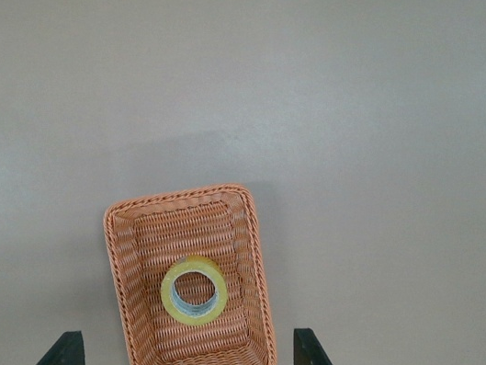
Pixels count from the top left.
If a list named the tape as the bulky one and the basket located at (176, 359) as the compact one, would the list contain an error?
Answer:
yes
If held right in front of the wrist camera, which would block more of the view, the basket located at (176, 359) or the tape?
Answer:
the basket
